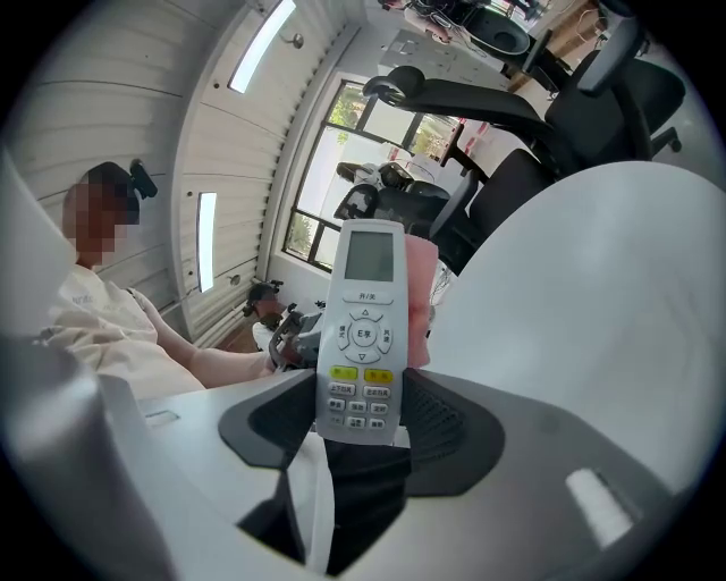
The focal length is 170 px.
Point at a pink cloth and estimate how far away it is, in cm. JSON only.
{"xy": [422, 253], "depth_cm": 11.7}
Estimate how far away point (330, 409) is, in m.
0.08
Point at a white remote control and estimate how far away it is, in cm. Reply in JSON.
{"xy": [364, 339], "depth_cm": 9.3}
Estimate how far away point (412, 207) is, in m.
0.89
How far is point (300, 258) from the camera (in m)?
3.27
